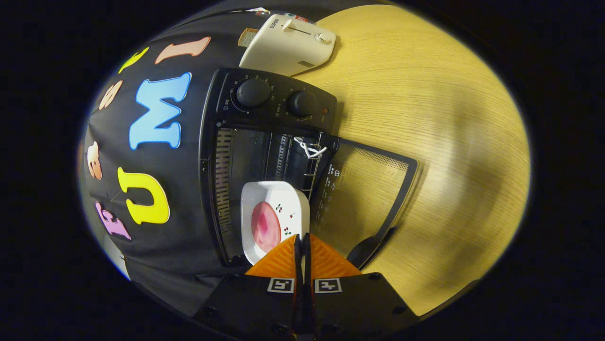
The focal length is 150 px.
1. In this image, which is closer: the surface at [341, 66] or the black toaster oven near [264, 123]?
The closer one is the black toaster oven near [264, 123].
2. In this image, which is closer: the surface at [419, 258] or the surface at [193, 156]?
The closer one is the surface at [419, 258].
3. In this image, which is closer: the surface at [194, 223] or the surface at [413, 134]?
The closer one is the surface at [413, 134].
4. In this image, which is closer: the surface at [401, 259] or the surface at [188, 240]?
The closer one is the surface at [401, 259].
